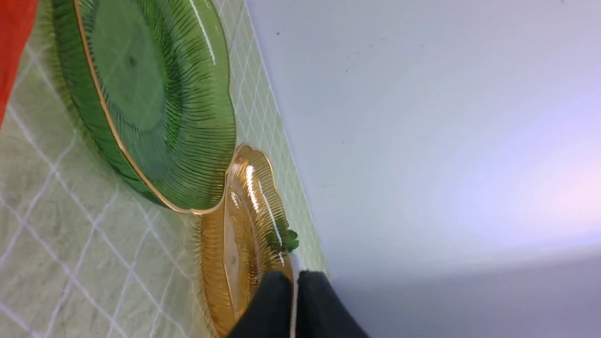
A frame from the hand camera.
The 3D distance between point (0, 75) and point (48, 187) comes to 8 centimeters.
The 3D distance between point (445, 189) and point (566, 84) comes to 29 centimeters.
The 3D distance between point (588, 53) and point (302, 241) comes to 57 centimeters.
In this photo, of point (252, 325) and point (302, 241), the more distant one is point (302, 241).
Point (48, 187) is at a depth of 27 centimeters.
